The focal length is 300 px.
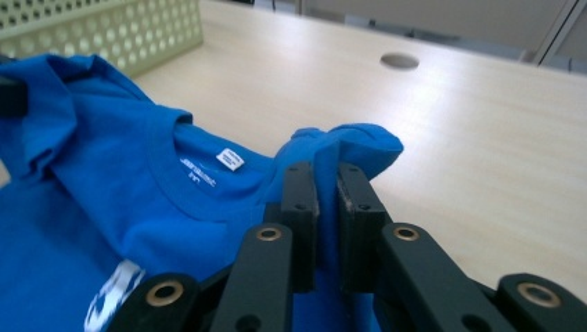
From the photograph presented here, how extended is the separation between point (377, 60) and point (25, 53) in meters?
0.376

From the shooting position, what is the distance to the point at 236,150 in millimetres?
208

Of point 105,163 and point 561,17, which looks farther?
point 561,17

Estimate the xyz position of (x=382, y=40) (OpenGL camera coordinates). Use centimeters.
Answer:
(13.4, 18.7, -44.8)

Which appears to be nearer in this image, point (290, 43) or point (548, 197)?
point (548, 197)

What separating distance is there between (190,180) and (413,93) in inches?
10.48

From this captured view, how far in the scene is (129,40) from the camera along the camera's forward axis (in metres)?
0.340

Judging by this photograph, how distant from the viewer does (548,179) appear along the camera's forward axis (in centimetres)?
24.1

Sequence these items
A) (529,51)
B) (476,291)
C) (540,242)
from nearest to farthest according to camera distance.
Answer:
(476,291), (540,242), (529,51)

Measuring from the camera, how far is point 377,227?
0.252ft

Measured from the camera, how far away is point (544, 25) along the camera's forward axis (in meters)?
1.237

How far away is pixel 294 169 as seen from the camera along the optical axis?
0.109m

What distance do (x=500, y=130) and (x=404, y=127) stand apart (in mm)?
92

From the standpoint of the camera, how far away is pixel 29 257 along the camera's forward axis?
0.178 m

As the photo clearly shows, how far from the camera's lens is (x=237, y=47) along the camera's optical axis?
1.402ft

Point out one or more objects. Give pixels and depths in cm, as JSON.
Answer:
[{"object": "neck label", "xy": [230, 158], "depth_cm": 19.8}]

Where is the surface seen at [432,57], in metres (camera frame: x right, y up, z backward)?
(0.189, 0.147, -0.406)
